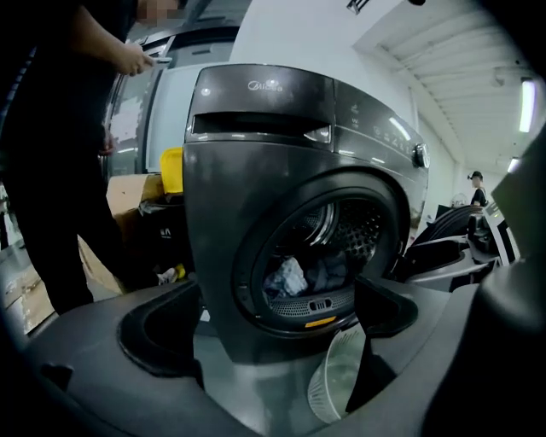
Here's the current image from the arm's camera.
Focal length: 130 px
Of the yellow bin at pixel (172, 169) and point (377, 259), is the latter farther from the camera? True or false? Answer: false
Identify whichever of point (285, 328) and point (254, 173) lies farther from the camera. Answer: point (285, 328)
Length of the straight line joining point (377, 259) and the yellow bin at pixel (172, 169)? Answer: roughly 50.6 inches
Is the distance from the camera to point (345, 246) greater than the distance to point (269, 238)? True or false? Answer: true
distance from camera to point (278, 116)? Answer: roughly 5.7 inches
